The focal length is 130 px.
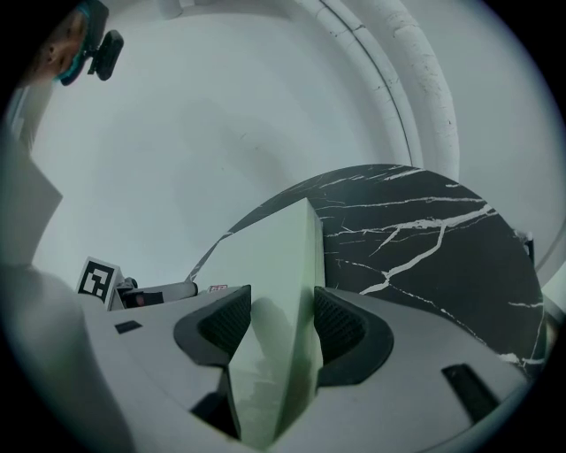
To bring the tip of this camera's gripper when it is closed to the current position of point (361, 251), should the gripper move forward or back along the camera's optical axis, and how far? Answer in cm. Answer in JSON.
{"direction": "forward", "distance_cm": 4.0}

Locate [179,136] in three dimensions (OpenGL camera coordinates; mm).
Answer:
(-431, 369, -417)

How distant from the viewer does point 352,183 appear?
271mm

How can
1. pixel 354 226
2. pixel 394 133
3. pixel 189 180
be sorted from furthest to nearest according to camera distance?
pixel 189 180 → pixel 394 133 → pixel 354 226

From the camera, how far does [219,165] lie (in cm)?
50.4

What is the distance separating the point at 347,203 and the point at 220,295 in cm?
23.8

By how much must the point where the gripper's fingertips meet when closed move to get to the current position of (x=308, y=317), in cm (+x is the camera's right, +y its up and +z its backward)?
(2.7, -2.0, 1.4)

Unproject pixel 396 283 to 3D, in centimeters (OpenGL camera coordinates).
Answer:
(10.5, -5.4, -9.6)

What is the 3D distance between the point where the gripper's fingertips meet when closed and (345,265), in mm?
91

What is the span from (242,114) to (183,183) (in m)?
0.386

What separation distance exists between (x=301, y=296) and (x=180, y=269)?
0.780 meters

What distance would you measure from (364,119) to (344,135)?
7.21 inches

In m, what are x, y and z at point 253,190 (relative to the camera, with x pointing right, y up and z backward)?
(-0.129, 0.150, -0.570)

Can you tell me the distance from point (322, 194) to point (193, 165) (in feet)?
1.737

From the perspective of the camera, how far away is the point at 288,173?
58.0cm

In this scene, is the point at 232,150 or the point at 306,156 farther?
the point at 306,156

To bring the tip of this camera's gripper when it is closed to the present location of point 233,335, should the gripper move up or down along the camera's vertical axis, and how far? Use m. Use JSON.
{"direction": "down", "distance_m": 0.018}

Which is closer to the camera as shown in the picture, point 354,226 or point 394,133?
point 354,226

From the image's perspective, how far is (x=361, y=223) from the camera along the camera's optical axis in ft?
0.581

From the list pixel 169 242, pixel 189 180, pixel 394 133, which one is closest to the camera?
pixel 394 133

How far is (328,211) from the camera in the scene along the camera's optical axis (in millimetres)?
248

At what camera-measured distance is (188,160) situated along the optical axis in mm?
463

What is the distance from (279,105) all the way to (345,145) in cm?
37.6

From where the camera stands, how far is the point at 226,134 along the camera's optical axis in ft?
1.527

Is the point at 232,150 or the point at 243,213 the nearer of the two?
the point at 232,150

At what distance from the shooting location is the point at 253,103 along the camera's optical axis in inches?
17.44

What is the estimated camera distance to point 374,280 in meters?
0.113
